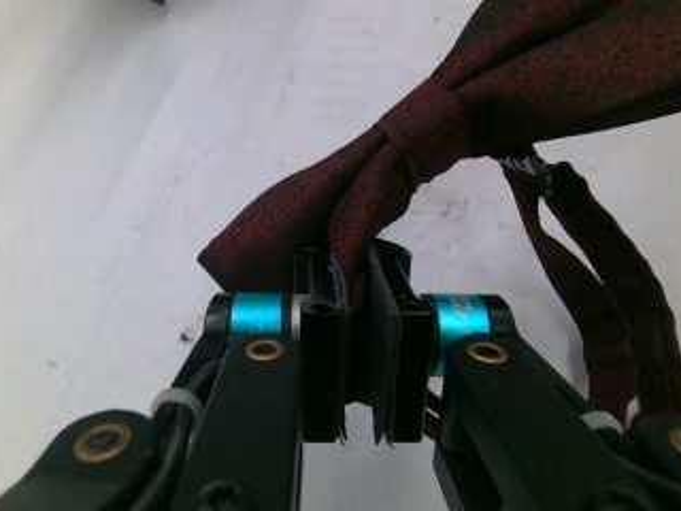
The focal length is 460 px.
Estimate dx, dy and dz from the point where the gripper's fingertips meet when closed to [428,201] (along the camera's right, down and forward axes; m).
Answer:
(0.036, -0.030, 0.079)

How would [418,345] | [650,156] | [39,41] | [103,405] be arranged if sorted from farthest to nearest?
[39,41], [650,156], [103,405], [418,345]

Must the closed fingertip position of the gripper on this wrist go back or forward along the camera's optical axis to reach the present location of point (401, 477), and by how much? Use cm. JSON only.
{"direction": "forward", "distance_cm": 3.8}

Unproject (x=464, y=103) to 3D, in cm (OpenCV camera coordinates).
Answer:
(2.3, -2.8, 8.7)

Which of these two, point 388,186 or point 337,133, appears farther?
point 337,133

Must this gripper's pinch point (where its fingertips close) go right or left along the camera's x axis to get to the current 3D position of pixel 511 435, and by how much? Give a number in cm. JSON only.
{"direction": "right", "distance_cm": 2.0}

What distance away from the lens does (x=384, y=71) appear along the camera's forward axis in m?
0.22

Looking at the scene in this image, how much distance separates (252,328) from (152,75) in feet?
0.70

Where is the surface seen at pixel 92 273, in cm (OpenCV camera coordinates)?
(-10.9, 0.8, 19.4)

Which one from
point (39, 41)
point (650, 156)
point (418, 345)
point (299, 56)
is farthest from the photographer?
point (39, 41)

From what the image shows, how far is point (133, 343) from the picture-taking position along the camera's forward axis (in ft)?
0.59

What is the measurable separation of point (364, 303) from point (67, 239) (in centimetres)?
17.4

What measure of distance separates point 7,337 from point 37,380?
0.086ft

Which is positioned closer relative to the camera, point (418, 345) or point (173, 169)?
point (418, 345)

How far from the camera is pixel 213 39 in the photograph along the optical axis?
245 millimetres

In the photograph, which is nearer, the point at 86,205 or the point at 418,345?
the point at 418,345

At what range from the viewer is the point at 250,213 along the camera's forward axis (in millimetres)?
93

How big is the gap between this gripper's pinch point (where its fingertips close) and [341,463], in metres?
0.07

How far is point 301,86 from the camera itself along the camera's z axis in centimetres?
22.5

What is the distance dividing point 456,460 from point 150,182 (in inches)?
7.40

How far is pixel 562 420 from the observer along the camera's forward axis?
5.7cm

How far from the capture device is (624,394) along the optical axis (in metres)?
0.13

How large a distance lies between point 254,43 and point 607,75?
20.2 cm

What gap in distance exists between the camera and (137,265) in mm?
193

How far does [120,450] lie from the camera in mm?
52

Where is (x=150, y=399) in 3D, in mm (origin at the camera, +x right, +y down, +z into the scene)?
(-73, 55, 170)

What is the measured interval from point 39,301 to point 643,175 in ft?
0.83
